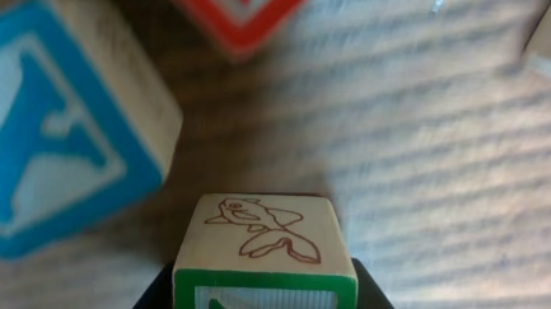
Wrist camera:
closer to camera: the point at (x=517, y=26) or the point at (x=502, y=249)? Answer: the point at (x=517, y=26)
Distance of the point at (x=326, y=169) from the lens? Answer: about 9.6 centimetres
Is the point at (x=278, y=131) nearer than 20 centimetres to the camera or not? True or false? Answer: true
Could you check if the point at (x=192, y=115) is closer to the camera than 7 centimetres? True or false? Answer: false
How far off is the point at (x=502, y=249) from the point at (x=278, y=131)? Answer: about 6.8 centimetres
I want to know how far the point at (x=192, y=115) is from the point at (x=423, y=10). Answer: about 5.3 centimetres
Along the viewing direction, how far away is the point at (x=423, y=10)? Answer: about 8.5 centimetres
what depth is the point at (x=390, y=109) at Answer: about 9.3 centimetres
